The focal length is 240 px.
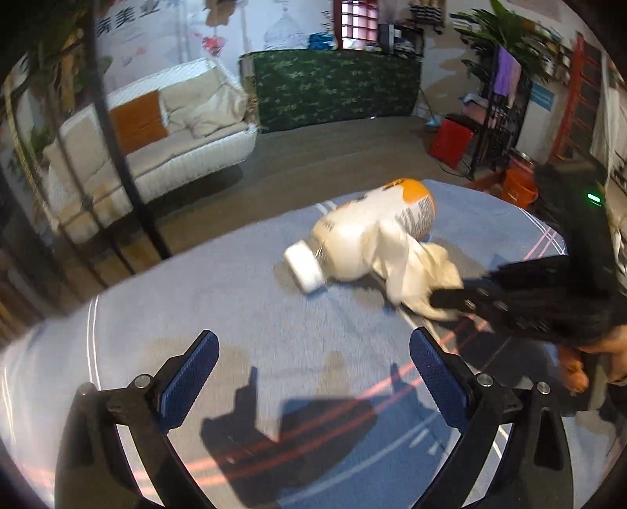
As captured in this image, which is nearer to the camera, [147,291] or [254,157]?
[147,291]

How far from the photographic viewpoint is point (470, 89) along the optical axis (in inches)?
62.35

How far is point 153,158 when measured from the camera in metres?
0.834

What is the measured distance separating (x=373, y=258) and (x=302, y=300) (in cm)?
7.3

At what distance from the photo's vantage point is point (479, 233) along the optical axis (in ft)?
0.822

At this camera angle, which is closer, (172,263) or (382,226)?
(382,226)

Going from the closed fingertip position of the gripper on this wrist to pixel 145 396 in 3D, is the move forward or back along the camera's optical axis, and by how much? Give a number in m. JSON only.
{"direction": "back", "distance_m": 0.076}

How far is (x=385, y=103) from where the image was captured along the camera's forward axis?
2.058 m

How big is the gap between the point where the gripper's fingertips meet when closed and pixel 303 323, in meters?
0.059

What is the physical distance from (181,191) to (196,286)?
1.321 m

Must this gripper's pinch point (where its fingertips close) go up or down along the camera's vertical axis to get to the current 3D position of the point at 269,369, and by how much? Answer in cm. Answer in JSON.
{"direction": "down", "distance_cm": 4.3}

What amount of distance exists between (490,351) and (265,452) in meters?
0.194

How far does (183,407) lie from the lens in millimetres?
67

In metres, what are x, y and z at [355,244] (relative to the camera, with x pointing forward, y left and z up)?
(0.164, -0.028, 0.013)

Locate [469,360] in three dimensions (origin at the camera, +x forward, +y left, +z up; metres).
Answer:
(0.155, -0.126, -0.079)

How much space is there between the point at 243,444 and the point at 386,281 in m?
0.152

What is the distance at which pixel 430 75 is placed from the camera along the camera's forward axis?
186.6 centimetres

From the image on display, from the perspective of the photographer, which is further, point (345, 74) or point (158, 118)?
point (345, 74)

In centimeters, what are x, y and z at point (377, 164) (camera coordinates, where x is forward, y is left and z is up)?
(139.1, -39.2, 62.4)

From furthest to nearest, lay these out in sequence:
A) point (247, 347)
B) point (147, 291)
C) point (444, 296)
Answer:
1. point (147, 291)
2. point (247, 347)
3. point (444, 296)

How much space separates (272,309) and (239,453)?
12.0 centimetres

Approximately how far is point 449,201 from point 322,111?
202.2 centimetres

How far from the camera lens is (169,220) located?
106.3 centimetres

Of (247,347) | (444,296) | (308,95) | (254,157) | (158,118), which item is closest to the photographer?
(444,296)

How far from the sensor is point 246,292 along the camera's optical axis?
0.207 metres

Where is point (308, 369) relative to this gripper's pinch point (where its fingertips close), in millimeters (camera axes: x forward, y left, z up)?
(33, 5, -43)

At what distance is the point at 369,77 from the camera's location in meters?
1.784
